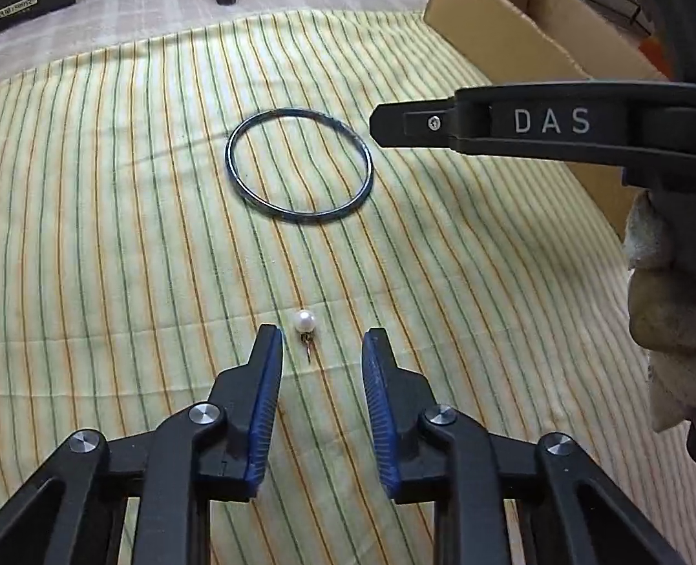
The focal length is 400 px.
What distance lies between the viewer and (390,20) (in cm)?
25.6

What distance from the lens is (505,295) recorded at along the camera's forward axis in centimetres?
17.5

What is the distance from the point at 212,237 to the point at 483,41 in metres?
0.229

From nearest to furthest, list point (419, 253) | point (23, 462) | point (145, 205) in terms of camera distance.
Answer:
1. point (23, 462)
2. point (145, 205)
3. point (419, 253)

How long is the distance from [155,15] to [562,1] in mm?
378

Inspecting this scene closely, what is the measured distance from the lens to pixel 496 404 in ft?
0.499

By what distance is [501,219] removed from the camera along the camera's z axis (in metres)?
0.194

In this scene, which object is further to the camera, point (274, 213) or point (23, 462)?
point (274, 213)

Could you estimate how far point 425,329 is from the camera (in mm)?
158

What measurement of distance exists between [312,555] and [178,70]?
0.241m

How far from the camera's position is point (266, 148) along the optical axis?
0.579 feet

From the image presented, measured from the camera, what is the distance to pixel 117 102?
16.7cm

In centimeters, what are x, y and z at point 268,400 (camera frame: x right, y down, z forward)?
(-1.8, 2.8, 8.9)

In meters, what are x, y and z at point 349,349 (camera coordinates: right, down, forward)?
(0.001, 0.025, 0.147)

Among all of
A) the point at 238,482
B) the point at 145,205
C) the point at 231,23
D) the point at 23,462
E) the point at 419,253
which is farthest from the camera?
the point at 231,23

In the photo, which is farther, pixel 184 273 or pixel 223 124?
pixel 223 124

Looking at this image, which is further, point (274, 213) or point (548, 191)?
point (548, 191)

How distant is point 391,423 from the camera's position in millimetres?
80

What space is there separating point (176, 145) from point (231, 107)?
37mm

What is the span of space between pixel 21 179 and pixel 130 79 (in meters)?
0.084

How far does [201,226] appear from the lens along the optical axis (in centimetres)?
15.2

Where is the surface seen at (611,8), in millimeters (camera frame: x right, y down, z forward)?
(1860, -1761, 1767)

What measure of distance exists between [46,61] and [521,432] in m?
0.333
